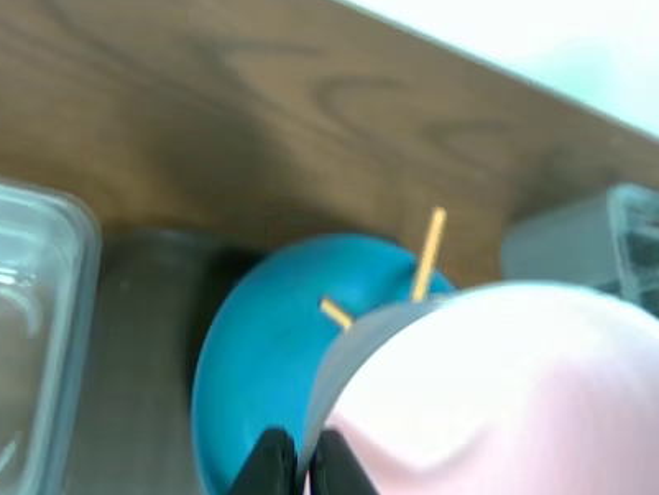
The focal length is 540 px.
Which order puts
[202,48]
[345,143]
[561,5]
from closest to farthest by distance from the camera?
[202,48] → [345,143] → [561,5]

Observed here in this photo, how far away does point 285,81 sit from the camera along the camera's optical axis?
40.9 centimetres

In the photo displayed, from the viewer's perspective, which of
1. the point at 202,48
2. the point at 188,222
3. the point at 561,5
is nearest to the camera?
the point at 188,222

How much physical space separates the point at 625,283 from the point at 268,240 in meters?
0.238

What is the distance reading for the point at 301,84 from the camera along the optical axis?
0.416m

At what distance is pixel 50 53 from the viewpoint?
328 millimetres

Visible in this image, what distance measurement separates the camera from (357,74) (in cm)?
44.7

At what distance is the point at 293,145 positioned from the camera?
0.393 metres

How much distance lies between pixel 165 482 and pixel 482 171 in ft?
1.177

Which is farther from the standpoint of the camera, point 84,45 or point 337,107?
point 337,107

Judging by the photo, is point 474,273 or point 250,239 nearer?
point 250,239

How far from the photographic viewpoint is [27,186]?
29.5 cm

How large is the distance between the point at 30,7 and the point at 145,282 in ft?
0.633

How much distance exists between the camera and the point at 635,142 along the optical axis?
0.618 meters

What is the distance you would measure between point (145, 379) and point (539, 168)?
0.409 meters

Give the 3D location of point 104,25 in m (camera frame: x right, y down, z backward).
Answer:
(-0.151, -0.149, -0.352)

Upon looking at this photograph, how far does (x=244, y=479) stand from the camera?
71 mm

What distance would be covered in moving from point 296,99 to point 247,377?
213mm

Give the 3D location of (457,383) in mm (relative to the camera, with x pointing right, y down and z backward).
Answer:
(31, 34, -132)

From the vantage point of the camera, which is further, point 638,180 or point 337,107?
point 638,180

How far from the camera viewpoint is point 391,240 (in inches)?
16.10

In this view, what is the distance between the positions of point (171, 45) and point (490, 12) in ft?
0.907

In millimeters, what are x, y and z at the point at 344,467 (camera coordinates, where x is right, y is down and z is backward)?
(2, 31, -75)
